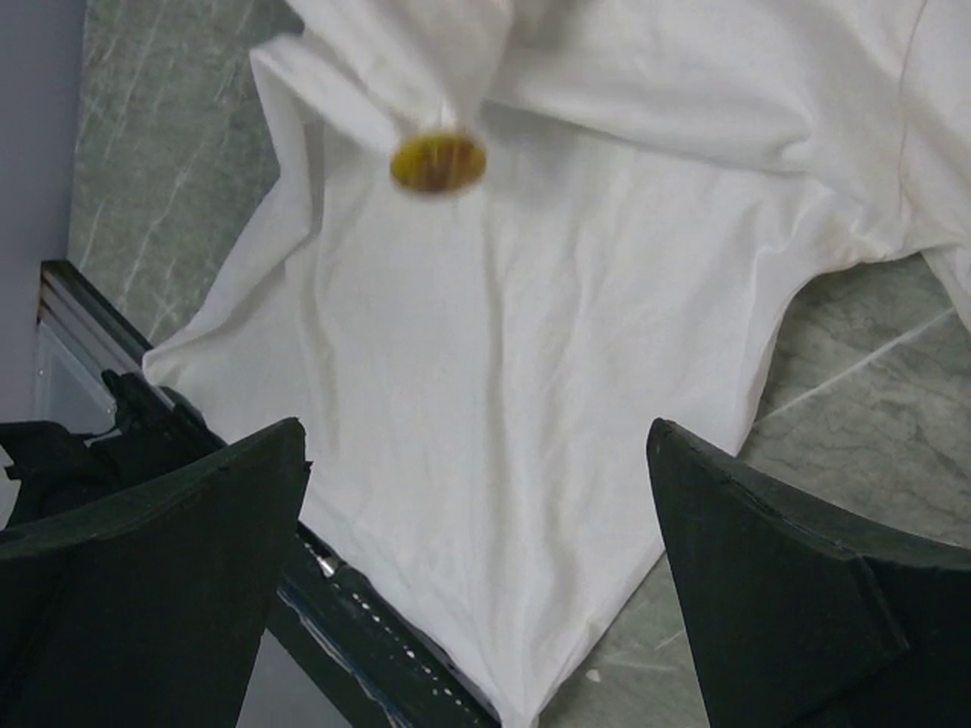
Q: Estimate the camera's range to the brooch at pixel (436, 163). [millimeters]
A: 278 mm
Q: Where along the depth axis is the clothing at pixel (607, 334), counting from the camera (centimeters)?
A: 31.3 cm
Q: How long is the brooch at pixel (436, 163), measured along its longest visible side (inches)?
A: 1.8 in
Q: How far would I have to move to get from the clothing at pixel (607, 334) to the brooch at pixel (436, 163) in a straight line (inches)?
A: 4.8 in
